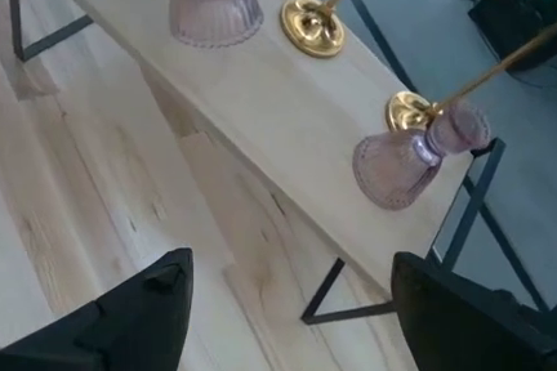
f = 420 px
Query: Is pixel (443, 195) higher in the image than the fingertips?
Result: Yes.
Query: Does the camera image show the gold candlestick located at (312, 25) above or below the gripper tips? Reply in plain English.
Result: In the camera image, the gold candlestick located at (312, 25) is above the gripper tips.
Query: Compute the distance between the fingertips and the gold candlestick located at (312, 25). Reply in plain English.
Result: The gold candlestick located at (312, 25) is 31.9 cm away.
